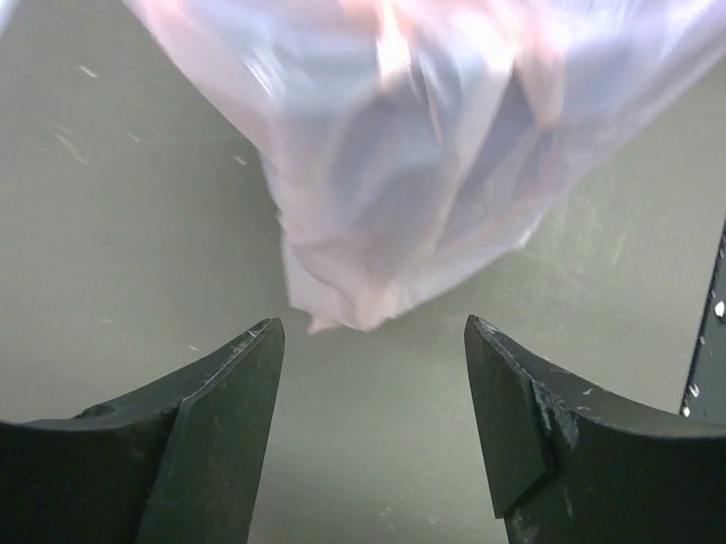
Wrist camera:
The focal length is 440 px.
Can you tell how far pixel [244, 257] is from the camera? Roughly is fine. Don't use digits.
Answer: three hundred seventy-eight millimetres
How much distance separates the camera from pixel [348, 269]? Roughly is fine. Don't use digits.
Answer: one hundred sixty-seven millimetres
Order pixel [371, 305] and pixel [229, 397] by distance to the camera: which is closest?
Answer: pixel [229, 397]
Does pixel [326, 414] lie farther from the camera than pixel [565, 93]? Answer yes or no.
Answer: yes
